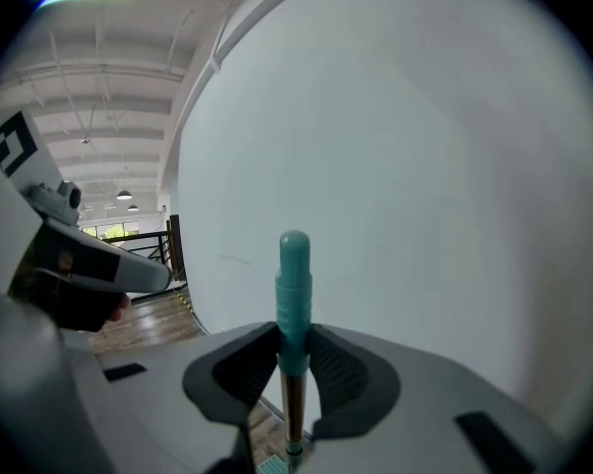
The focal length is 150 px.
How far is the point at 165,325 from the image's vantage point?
62.47 inches

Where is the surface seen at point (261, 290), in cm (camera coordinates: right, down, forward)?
(-11.1, 16.9, 46.2)

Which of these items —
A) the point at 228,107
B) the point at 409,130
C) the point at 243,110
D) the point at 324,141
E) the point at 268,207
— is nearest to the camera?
the point at 409,130

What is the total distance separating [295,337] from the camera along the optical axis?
93 millimetres

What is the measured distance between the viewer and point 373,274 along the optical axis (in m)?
0.239

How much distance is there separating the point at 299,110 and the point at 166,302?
3.210m

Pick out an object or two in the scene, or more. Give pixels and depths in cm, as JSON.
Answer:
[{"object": "mop", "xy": [295, 288], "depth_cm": 9.4}]

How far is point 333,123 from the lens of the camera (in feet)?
0.847

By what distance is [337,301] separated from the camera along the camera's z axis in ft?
0.945

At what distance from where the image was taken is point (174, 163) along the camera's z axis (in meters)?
2.011

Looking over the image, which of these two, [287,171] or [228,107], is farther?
[228,107]

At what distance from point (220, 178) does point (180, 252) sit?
7.308 feet

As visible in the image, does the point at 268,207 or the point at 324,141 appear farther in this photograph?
the point at 268,207

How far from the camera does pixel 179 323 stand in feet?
5.371

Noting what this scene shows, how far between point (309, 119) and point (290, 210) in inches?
8.30

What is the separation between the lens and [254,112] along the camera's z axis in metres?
0.417

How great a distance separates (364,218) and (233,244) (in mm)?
472

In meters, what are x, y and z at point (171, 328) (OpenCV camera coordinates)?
(-1.697, 1.224, 1.544)
